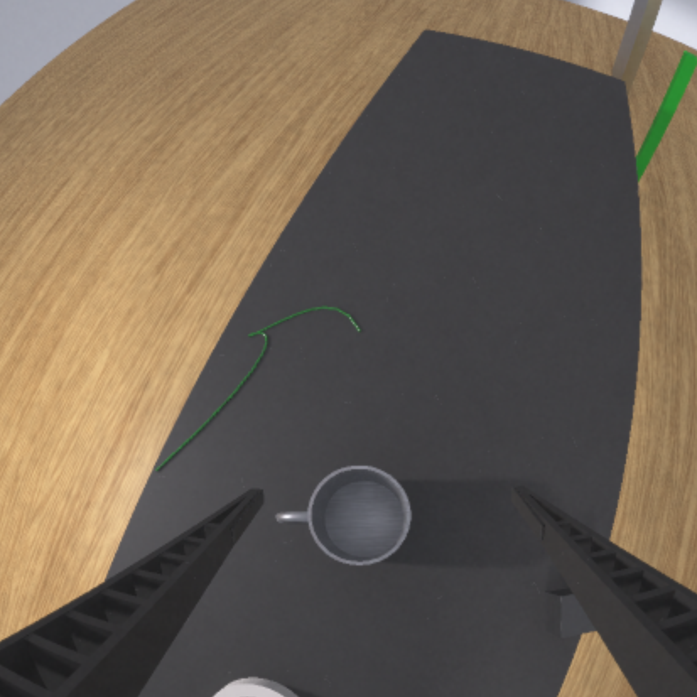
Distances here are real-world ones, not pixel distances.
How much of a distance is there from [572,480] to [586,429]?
0.063 m

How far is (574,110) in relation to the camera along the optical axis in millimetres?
691

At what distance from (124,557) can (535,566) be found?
1.502 feet

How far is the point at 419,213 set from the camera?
1.945 ft

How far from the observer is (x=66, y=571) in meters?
1.157

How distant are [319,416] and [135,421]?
1.159 m

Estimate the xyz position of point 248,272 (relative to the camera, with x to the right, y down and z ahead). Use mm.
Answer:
(-379, -284, 1598)

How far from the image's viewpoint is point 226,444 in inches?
18.67

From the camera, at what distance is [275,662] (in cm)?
36.8

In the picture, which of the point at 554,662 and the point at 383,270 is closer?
the point at 554,662

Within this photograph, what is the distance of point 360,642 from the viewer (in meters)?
0.373

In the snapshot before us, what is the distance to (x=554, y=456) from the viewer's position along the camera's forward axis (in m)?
0.435

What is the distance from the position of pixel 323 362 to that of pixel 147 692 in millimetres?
459

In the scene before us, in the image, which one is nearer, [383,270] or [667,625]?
[667,625]

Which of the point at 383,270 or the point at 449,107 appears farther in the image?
the point at 449,107

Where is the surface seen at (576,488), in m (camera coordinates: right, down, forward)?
(0.249, 0.159, 0.417)

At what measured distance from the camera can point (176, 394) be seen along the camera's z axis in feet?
4.628
